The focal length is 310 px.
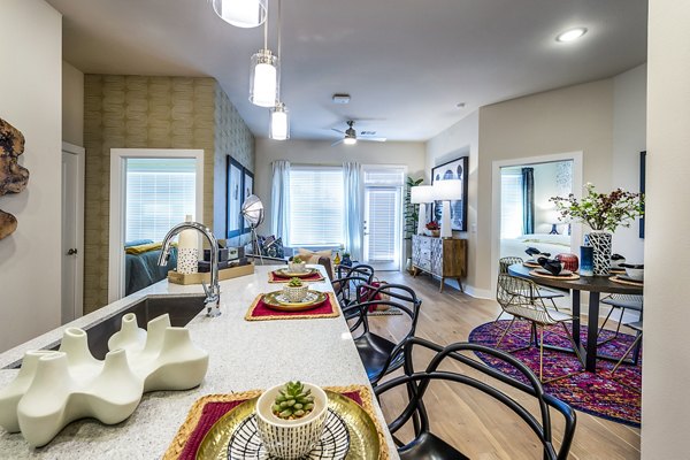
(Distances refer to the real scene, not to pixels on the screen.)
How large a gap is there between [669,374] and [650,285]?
333mm

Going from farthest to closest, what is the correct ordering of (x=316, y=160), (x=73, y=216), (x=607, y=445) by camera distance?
(x=316, y=160) → (x=73, y=216) → (x=607, y=445)

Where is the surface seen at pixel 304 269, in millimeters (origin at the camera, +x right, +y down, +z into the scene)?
(-283, 275, 2182)

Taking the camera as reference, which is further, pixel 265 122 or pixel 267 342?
pixel 265 122

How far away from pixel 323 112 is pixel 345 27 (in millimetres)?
2175

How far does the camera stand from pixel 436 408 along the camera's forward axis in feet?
6.64

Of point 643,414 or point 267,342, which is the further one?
point 643,414

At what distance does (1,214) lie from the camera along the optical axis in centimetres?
192

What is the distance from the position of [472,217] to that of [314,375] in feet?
14.8

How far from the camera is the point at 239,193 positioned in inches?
189

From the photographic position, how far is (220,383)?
31.3 inches

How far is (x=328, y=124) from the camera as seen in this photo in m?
5.37

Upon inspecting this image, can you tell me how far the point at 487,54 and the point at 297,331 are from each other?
3.15 meters

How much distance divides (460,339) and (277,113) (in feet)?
8.76

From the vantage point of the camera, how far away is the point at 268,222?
646cm

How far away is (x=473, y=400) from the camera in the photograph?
6.91ft

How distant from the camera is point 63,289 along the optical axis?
10.6ft

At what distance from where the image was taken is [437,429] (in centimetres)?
182

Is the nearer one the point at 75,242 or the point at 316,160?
the point at 75,242

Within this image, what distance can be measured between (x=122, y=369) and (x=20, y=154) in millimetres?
2315

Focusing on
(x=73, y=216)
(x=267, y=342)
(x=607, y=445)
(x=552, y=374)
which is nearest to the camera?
(x=267, y=342)

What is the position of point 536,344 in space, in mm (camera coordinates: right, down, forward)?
(1796, 1074, 2953)

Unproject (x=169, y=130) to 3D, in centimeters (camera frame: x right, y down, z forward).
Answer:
(-190, -108, 341)
